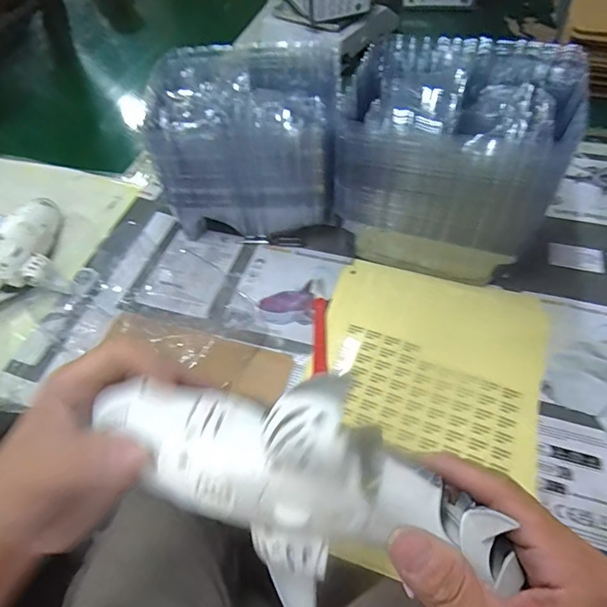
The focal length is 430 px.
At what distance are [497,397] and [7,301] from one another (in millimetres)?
535

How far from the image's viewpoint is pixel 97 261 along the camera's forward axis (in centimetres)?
52.2

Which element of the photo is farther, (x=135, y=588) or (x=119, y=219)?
(x=119, y=219)

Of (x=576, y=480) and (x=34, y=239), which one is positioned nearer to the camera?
(x=576, y=480)

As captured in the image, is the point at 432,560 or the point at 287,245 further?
the point at 287,245

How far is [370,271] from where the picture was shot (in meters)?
0.505

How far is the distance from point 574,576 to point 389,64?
0.455 m

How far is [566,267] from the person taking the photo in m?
0.494

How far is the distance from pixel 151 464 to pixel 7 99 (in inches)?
49.33

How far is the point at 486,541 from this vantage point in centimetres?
19.7

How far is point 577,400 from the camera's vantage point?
0.397 metres

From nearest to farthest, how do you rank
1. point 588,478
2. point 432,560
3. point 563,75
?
point 432,560 → point 588,478 → point 563,75

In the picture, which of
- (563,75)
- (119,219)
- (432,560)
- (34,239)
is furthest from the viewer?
(119,219)

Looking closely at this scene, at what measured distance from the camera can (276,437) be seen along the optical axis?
19.0 centimetres

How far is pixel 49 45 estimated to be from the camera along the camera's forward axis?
110.6 cm

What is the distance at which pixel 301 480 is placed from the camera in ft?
0.619

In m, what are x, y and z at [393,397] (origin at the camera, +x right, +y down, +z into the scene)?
(0.086, 0.089, 0.410)

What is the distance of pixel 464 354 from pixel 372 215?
6.81 inches

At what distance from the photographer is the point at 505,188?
37.9 cm

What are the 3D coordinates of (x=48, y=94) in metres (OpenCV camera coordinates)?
(-0.671, -0.549, 1.130)

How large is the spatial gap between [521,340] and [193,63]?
48.1 centimetres

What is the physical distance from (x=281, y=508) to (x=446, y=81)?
1.463 feet

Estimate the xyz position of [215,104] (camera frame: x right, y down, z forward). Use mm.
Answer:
(-91, -206, 444)
